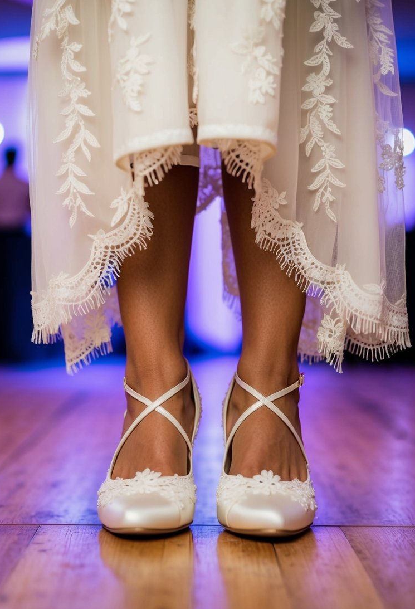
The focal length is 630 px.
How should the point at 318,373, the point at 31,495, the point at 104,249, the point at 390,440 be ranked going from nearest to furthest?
the point at 104,249 → the point at 31,495 → the point at 390,440 → the point at 318,373

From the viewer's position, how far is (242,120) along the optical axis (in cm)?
53

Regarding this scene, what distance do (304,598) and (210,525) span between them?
201 millimetres

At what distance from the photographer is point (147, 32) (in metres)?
0.56

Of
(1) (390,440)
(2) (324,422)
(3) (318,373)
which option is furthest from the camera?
(3) (318,373)

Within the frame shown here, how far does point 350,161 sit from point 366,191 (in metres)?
0.04

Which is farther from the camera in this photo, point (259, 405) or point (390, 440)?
point (390, 440)

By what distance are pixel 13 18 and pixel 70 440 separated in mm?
4177

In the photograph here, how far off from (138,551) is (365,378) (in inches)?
81.9

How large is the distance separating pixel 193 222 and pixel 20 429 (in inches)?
28.3

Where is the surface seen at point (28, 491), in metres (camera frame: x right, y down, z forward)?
(-0.23, 0.23, 0.79)

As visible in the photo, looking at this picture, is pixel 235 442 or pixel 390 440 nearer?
pixel 235 442

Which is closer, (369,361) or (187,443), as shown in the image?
(187,443)

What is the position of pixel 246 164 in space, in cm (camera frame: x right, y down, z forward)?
(4, -15, 68)

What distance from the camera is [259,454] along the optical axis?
2.18 ft

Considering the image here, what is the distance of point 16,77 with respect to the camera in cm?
544

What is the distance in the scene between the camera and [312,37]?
673 millimetres

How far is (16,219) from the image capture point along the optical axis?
412cm

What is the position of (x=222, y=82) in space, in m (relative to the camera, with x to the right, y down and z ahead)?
(0.01, -0.19, 0.54)

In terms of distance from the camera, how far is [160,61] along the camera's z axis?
0.56 meters

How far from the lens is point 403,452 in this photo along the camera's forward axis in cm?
103

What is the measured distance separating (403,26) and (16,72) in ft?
10.4

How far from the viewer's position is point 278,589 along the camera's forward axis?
0.49 meters
